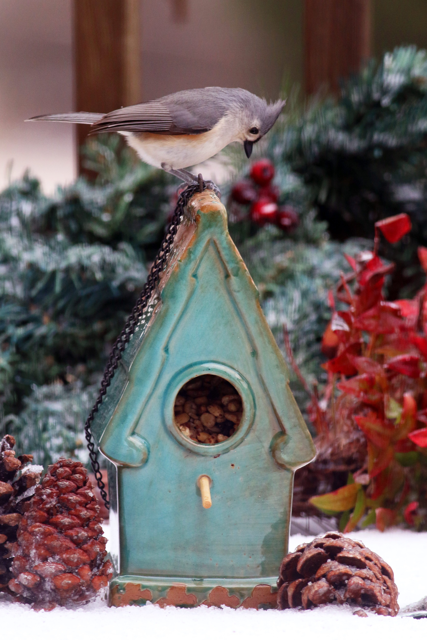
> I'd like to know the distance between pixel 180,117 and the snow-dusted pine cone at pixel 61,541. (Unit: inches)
Around 9.9 inches, point to point.
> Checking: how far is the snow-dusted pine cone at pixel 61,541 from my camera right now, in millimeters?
It's roughly 516 millimeters from the lens.
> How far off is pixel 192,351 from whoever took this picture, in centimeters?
Roughly 53.8 centimeters.
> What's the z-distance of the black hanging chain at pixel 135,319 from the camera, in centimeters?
Its depth is about 58.1 centimeters.
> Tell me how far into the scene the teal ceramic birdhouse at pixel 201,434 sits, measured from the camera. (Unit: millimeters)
It's about 553 millimeters away.
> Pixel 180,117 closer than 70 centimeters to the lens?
Yes
